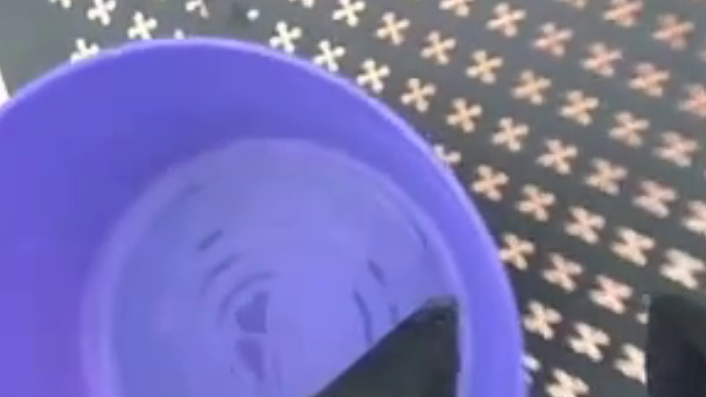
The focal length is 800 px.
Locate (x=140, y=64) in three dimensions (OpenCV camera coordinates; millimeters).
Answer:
(-38, -25, 154)

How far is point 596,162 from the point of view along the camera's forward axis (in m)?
0.168

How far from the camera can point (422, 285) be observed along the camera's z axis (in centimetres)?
17.9

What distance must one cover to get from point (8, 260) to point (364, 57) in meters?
0.087

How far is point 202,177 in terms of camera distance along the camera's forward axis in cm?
19.2

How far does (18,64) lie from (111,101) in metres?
0.059

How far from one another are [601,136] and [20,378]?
136 millimetres

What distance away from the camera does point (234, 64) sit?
0.497 feet

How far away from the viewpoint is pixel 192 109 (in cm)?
17.1

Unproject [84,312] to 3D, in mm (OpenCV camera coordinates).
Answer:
(-62, 27, 197)

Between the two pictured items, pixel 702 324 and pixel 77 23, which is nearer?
pixel 702 324

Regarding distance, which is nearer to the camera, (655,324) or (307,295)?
(655,324)

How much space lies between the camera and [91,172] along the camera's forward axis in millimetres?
180

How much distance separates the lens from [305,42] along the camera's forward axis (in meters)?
0.189

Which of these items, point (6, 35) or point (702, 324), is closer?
point (702, 324)

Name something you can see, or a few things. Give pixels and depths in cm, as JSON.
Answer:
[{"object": "blue bowl", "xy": [199, 270], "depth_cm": 19.6}]

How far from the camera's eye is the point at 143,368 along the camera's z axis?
0.199 meters
